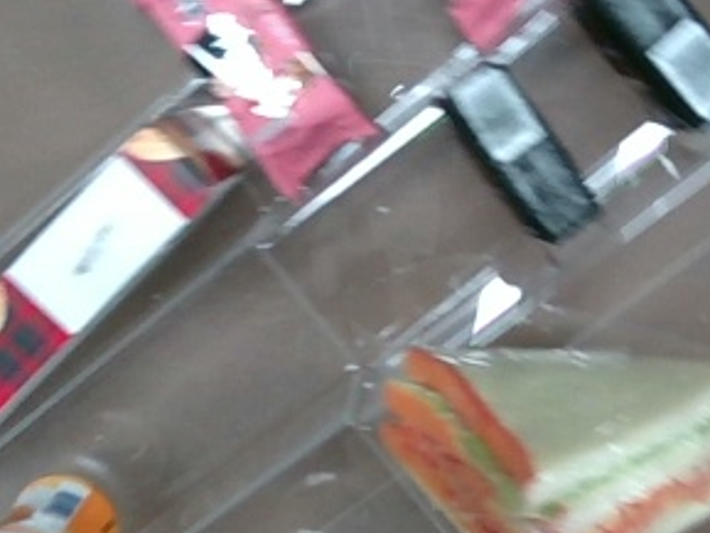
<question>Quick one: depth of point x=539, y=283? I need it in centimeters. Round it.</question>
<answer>51 centimeters</answer>
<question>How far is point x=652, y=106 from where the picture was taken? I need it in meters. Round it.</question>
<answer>0.38 meters</answer>
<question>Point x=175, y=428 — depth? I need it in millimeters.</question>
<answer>541 millimeters</answer>
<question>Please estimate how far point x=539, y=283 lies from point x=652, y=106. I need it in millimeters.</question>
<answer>150 millimeters</answer>
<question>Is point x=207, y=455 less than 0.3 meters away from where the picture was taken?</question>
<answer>No</answer>
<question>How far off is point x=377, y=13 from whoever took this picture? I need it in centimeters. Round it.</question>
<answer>50 centimeters</answer>
